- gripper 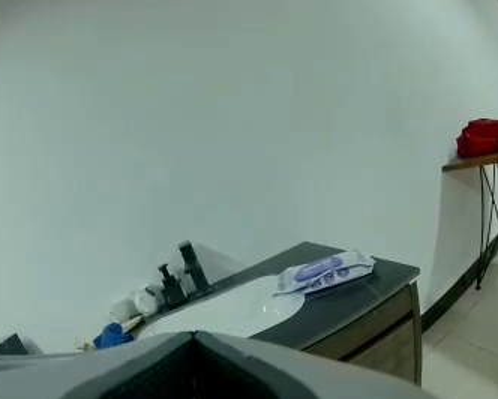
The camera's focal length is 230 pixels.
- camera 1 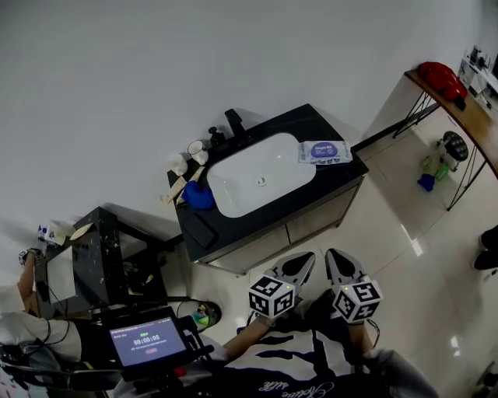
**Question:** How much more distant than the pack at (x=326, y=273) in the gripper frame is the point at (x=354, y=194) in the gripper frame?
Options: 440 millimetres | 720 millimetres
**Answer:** 440 millimetres

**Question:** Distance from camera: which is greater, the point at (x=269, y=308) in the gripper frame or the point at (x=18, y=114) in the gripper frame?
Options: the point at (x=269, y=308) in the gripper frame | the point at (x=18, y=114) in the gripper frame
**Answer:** the point at (x=18, y=114) in the gripper frame

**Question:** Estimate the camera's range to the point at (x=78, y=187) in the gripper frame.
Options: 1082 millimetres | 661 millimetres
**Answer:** 661 millimetres

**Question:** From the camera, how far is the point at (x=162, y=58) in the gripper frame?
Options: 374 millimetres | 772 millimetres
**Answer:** 772 millimetres

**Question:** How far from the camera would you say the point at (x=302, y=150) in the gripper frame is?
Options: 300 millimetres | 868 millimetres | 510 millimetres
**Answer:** 868 millimetres

